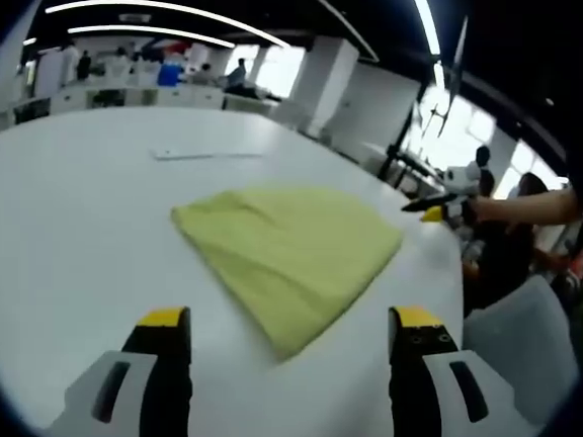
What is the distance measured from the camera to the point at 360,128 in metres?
4.329

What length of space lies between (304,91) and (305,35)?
5.433 ft

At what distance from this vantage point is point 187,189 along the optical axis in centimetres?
28.6

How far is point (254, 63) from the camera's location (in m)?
4.791

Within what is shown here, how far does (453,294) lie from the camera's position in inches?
11.56

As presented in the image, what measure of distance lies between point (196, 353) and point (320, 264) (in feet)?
0.560

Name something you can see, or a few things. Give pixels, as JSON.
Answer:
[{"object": "white table", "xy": [57, 235]}]

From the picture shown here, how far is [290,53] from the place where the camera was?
13.832 feet

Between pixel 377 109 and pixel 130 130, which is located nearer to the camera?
pixel 130 130

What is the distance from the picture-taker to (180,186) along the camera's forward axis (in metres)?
0.287

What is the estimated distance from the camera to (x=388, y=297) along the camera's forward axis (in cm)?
24.0

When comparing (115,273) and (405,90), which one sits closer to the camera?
(115,273)

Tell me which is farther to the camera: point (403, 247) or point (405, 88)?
point (405, 88)

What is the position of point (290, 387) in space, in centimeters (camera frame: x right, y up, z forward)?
(0.0, -12.4, 12.1)

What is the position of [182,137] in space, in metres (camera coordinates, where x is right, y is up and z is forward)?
(-0.272, 0.205, 0.462)

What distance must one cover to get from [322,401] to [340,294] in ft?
0.392

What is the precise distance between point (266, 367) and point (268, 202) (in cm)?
23.5

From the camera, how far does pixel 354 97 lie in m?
4.243
